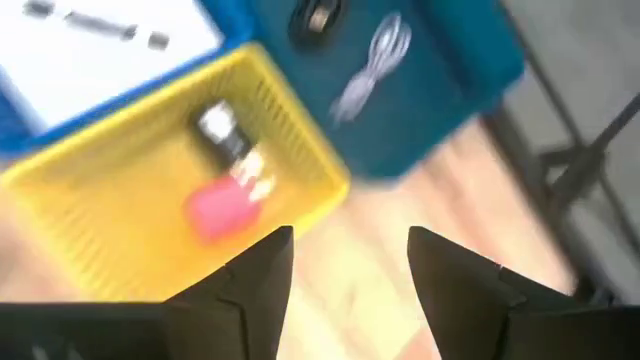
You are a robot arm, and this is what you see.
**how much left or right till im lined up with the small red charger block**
74 mm to the left

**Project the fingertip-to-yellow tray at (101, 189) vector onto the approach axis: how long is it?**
About 105 mm

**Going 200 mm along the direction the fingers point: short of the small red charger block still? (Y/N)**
N

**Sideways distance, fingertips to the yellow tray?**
158 mm to the left

